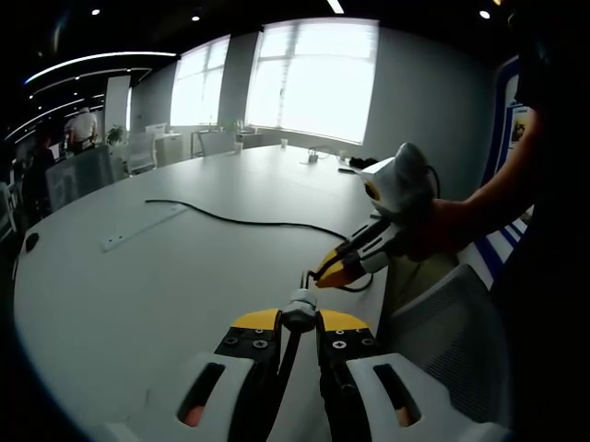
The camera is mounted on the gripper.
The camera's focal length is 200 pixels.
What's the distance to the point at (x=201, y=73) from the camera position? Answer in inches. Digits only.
112.1
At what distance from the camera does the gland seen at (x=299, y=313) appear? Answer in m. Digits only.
0.110
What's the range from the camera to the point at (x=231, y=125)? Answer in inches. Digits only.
118.5
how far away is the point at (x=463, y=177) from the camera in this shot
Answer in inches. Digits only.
66.2
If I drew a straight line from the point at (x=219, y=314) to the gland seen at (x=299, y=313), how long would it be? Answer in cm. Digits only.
21.6
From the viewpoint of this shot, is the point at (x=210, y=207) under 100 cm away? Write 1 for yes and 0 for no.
1
